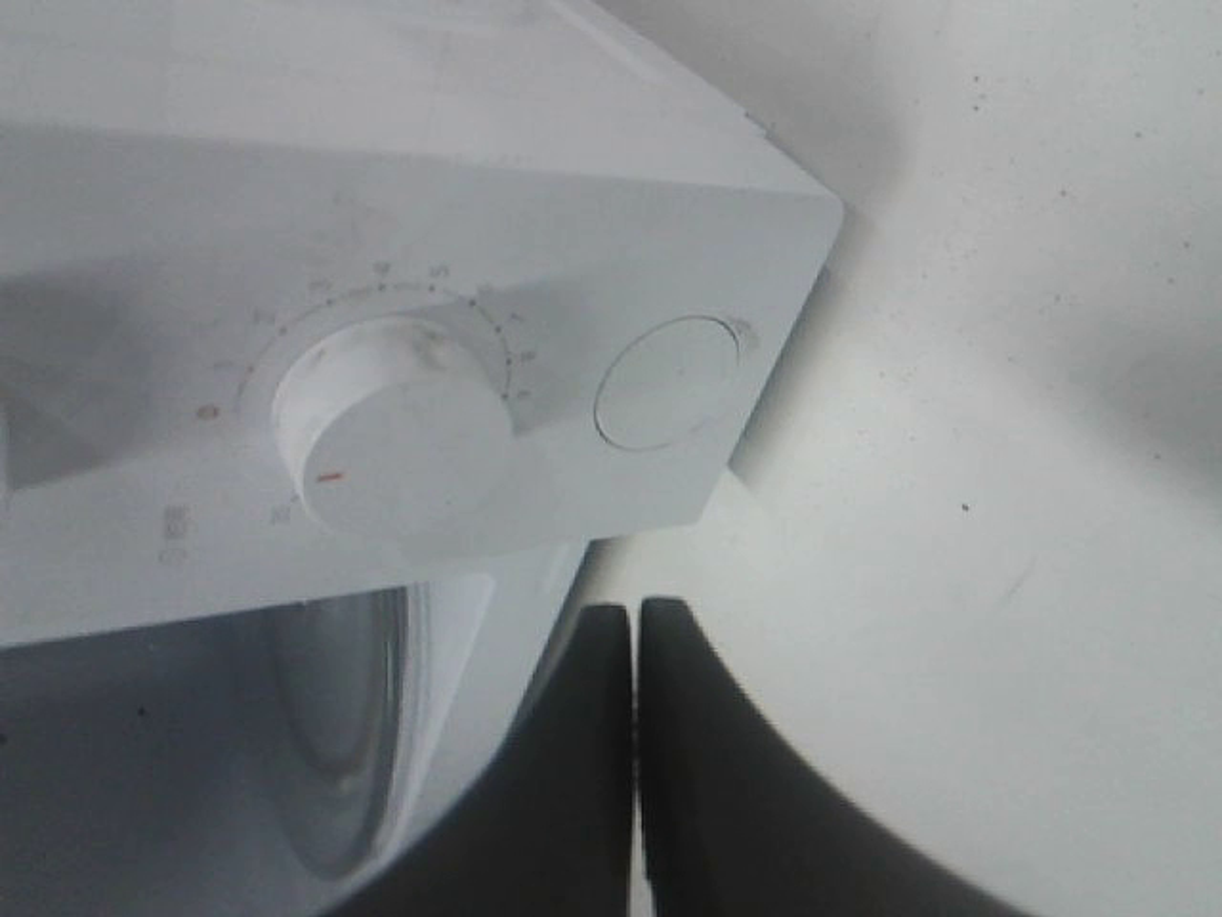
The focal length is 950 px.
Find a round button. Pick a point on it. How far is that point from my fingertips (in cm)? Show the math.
Where the fingertips would meet: at (614, 672), depth ≈ 12.0 cm
Round button: at (669, 383), depth ≈ 18.9 cm
Ahead = object depth - fingertip depth = 18.9 - 12.0 = 6.9 cm
Right of the fingertips ≈ 1.1 cm
Down from the fingertips ≈ -3.9 cm
Distance = √(ahead² + right² + down²) = √(6.9² + 1.1² + (-3.9)²) = 8.0 cm
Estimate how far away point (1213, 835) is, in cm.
15.3
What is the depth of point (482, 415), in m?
0.154
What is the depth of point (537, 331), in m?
0.166
